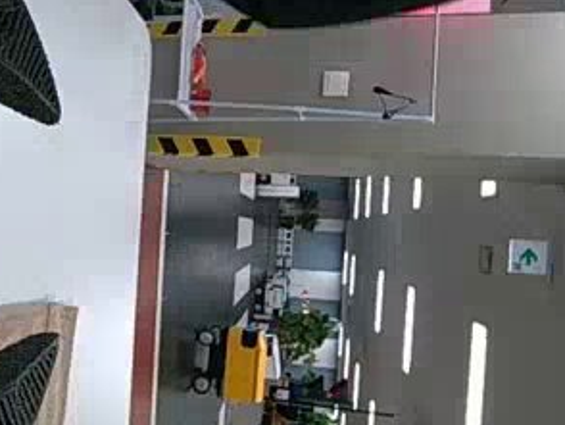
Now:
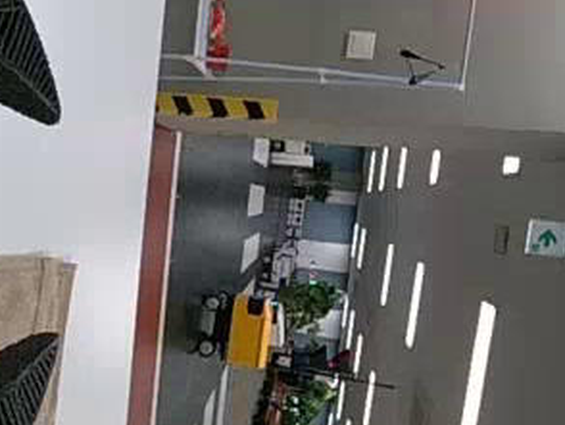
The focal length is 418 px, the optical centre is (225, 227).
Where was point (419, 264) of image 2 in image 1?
[410, 288]
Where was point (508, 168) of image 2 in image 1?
[485, 191]
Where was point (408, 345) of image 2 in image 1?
[405, 370]
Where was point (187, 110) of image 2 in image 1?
[173, 150]
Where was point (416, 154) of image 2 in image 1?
[398, 181]
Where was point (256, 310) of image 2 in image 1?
[250, 343]
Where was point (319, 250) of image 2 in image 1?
[311, 279]
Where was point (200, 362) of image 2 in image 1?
[197, 400]
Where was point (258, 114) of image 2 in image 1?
[242, 151]
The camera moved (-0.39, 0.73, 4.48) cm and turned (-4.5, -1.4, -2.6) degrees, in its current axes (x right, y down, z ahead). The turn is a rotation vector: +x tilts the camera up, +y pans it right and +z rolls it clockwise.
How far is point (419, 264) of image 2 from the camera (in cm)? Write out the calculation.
Match in image 1: (410, 288)
Lens distortion: small
Corrected for the turn = (410, 288) rotated by (4.5, 1.4, 2.6) degrees = (418, 264)
Shift in x = 418 - 419 = -1 px, too small to triangulate
Depth by eye: about 615.2 cm
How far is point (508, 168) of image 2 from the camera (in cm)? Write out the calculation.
Match in image 1: (485, 191)
Lens distortion: small
Corrected for the turn = (485, 191) rotated by (4.5, 1.4, 2.6) degrees = (504, 169)
Shift in x = 504 - 508 = -4 px, too small to triangulate
Depth by eye: about 360.6 cm
